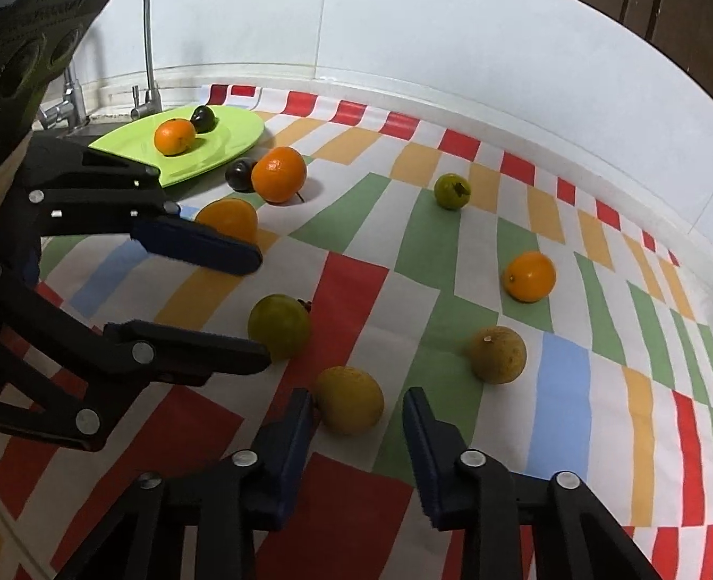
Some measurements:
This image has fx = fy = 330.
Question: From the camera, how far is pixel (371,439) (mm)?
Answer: 122

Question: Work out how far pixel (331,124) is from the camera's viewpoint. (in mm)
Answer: 354

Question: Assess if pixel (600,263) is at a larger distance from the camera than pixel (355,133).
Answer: No

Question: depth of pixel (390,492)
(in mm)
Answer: 108

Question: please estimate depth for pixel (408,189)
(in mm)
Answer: 262

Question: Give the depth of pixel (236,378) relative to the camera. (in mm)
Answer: 132

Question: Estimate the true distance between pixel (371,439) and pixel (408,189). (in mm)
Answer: 204

